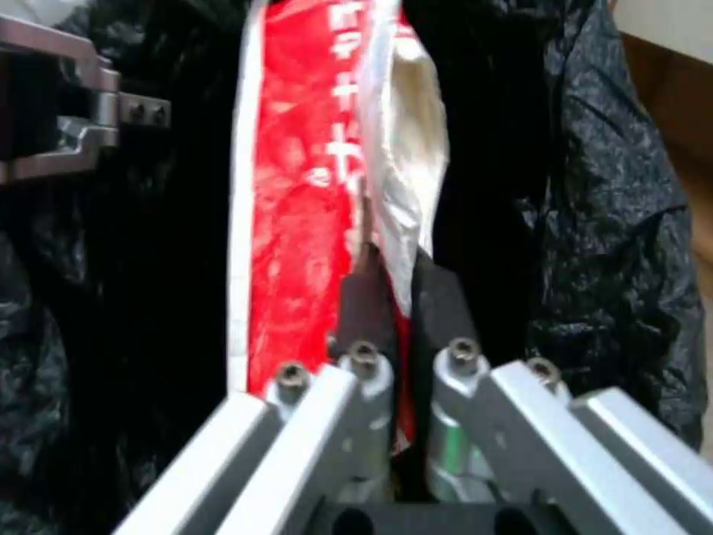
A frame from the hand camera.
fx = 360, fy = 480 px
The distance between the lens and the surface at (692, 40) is 24.1 inches.
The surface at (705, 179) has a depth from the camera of 30.5 inches.
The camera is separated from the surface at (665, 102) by 34.1 inches.
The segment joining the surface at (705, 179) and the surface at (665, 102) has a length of 7.1 inches.
